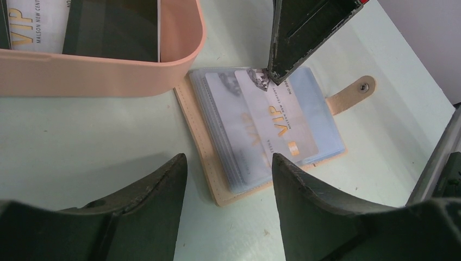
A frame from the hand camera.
- am I lined up on the black card at (112,25) to within 4 cm
Reply YES or NO.
- NO.
- Along the approach direction, how far must the gripper still advance to reach the white-grey VIP card at (37,16)? Roughly is fine.
- That'd be 6 cm.
- lateral offset of the white-grey VIP card at (37,16) from the gripper fingers? Roughly is fine.
- Maybe 12 cm to the left.
- The gripper tips — how far from the tan card holder at (359,91)? Roughly is fine.
- Something like 16 cm.
- Tell me the along-axis distance from the gripper's tips to the black card at (112,25). Roughly is fine.
- That'd be 7 cm.
